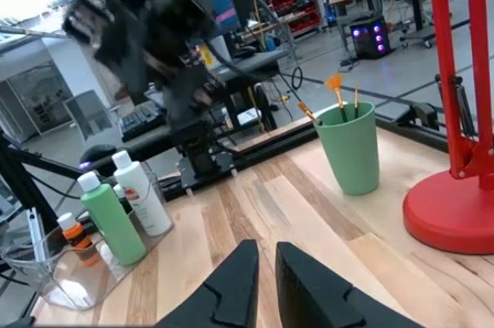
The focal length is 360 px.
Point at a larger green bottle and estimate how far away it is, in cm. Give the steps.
Position in the image: (99, 199)
Edges: (85, 175), (135, 261)
Span in the image = sqrt((135 - 85)**2 + (261 - 175)**2) = 99 px
Physical span ~ 16.5 cm
Depth = focal length * physical span / span in the image = 360 * 16.5 / 99 = 60.0 cm
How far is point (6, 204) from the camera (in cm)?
308.6
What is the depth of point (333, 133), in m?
0.50
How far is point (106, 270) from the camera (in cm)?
62.5
